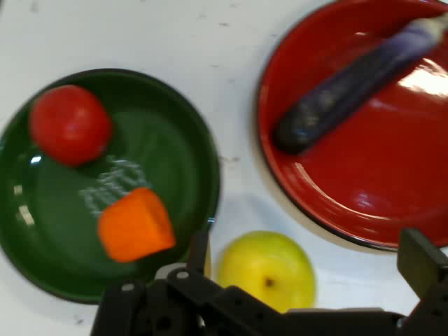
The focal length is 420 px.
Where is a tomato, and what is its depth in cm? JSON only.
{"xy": [69, 125], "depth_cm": 37.3}
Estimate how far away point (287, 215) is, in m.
0.403
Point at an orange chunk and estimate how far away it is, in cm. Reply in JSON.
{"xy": [136, 225], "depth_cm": 35.3}
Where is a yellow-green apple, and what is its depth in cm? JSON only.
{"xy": [269, 270], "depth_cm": 33.8}
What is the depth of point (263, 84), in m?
0.401
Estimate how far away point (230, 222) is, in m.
0.406
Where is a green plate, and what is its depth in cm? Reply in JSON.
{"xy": [43, 252], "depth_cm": 40.1}
